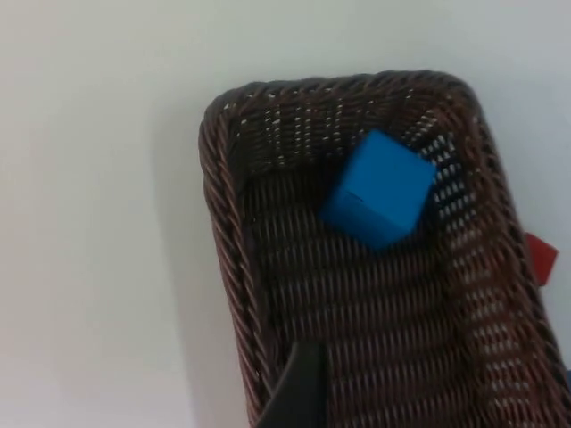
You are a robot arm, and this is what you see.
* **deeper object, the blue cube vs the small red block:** the small red block
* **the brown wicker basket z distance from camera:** 12 inches
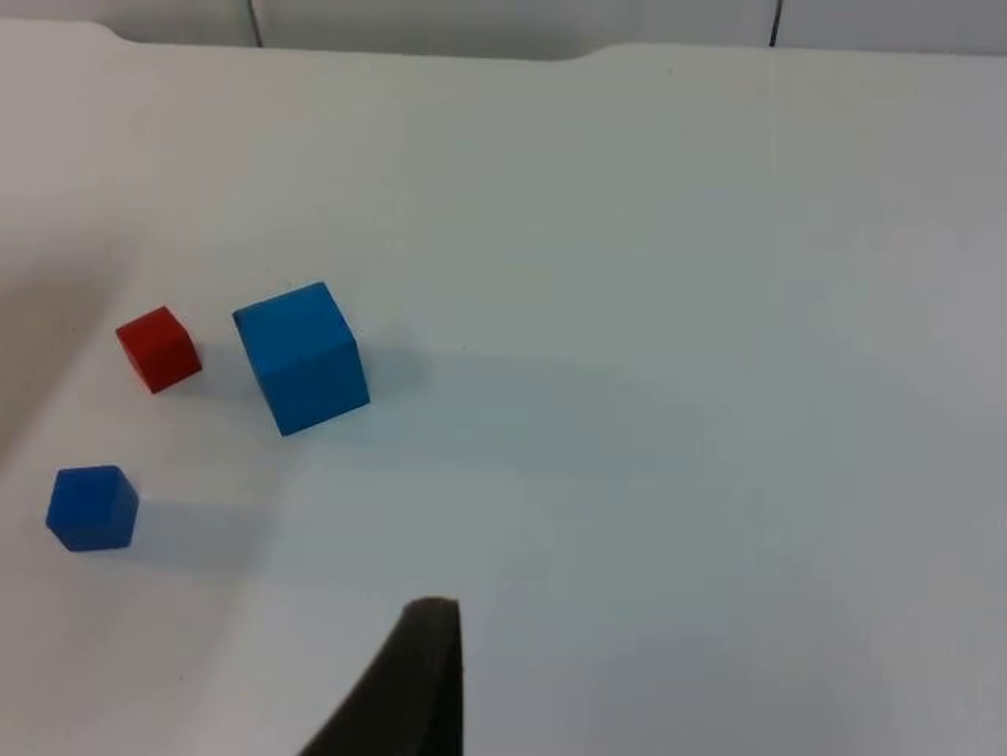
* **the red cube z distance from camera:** 20 inches
